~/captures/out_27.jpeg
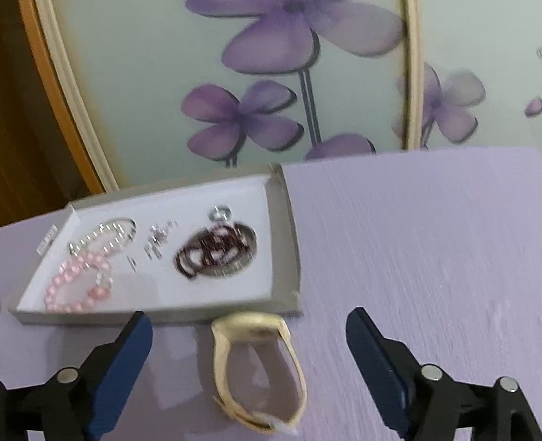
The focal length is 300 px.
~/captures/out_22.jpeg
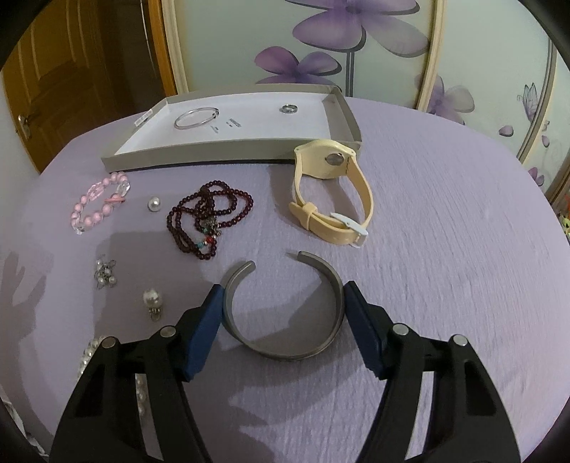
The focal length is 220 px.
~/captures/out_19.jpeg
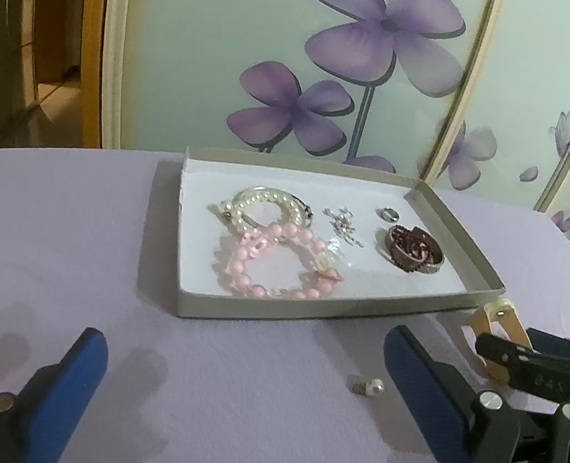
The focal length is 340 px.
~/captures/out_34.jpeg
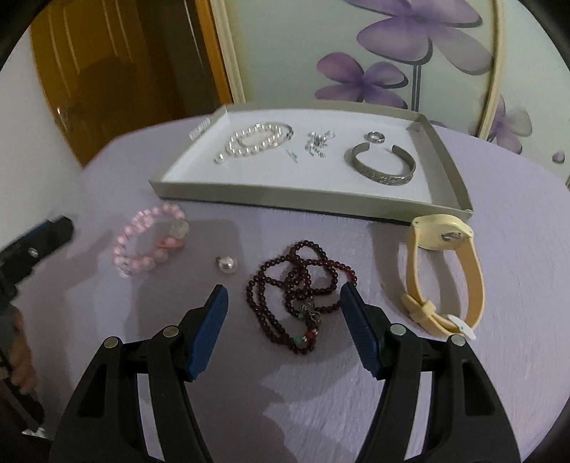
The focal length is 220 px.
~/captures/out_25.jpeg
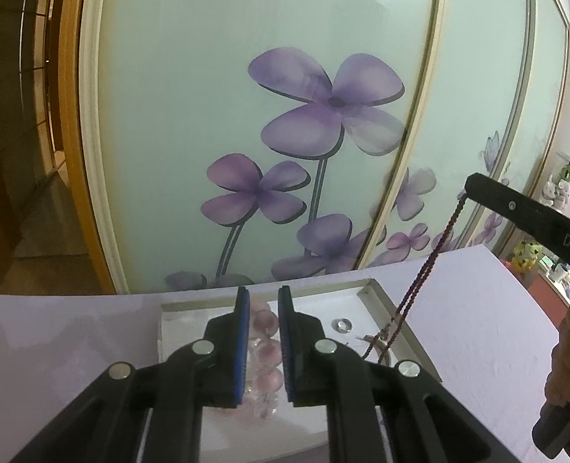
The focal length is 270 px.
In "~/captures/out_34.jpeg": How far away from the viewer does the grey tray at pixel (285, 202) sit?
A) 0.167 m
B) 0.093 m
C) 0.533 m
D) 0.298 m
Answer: A
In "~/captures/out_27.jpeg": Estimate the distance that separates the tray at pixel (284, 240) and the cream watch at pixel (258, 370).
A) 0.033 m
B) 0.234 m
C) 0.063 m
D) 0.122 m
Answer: D
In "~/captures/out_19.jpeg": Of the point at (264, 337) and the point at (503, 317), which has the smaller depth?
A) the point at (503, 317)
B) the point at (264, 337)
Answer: B
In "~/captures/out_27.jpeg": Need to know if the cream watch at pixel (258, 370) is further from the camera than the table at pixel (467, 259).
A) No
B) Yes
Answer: A
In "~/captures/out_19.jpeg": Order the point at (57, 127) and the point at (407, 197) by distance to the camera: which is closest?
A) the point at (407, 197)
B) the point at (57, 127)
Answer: A
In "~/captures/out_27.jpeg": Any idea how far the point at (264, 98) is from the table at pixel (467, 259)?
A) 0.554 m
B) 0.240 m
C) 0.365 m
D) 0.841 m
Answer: A
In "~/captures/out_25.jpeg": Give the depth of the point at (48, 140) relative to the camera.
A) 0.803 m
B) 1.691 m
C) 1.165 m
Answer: B
